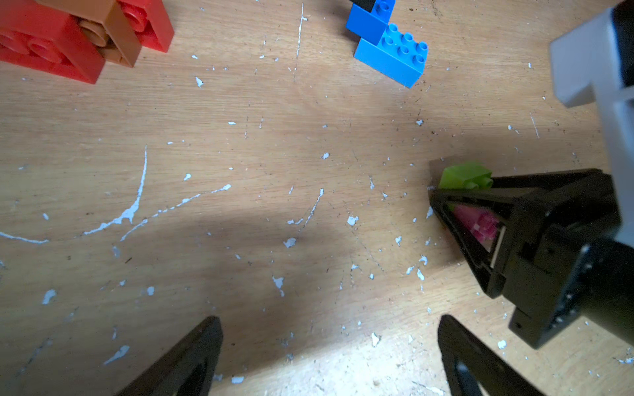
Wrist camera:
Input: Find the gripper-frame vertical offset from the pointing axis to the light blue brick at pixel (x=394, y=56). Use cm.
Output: up: 10.6 cm
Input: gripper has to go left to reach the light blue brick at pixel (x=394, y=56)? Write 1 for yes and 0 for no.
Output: 0
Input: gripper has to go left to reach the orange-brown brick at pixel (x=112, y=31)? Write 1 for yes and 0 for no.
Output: 1
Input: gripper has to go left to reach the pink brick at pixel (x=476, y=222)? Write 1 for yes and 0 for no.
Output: 0
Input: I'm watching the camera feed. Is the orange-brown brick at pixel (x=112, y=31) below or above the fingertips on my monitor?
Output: above
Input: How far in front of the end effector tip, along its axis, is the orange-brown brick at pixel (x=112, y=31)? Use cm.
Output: 10.1 cm
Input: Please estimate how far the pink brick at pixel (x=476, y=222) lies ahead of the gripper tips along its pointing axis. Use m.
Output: 0.073 m
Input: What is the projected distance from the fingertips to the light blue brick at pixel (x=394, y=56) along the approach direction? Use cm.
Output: 16.8 cm
